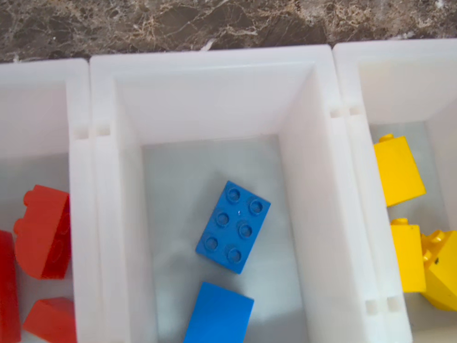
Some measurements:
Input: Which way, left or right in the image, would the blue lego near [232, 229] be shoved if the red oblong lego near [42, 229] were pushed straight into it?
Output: right
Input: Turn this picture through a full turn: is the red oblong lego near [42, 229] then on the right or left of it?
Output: left
